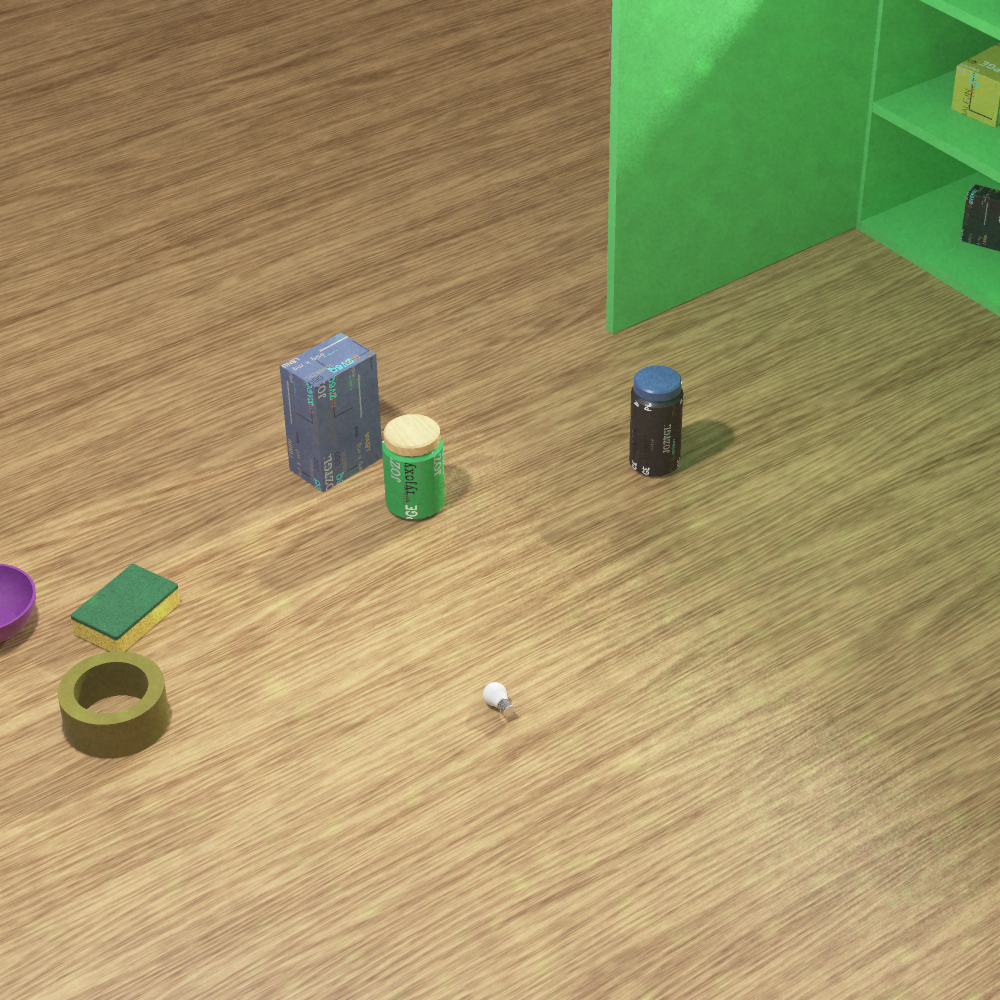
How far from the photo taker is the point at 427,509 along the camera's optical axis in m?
2.47

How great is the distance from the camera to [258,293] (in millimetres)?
2857

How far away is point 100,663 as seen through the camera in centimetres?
222.9

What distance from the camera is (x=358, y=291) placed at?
9.373ft

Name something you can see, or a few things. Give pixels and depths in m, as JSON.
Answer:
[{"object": "jar", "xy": [656, 421], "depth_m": 2.479}]

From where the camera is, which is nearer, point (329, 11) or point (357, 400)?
point (357, 400)

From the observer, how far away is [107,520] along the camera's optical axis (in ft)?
8.16

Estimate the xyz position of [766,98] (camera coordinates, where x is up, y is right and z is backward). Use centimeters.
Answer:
(50.6, 33.6, -271.4)

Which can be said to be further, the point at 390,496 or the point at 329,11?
the point at 329,11

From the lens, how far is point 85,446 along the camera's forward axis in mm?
2600

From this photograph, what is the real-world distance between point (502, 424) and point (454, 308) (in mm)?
263

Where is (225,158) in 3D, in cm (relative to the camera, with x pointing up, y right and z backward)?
(49.8, -40.0, -313.8)

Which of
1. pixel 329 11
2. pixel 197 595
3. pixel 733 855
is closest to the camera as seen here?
pixel 733 855

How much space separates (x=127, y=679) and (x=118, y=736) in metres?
0.09

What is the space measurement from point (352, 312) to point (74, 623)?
67.9 centimetres

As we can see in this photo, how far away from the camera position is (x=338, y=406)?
2.47 m

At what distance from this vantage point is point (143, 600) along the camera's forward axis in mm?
2333

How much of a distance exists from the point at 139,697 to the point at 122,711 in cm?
8.2
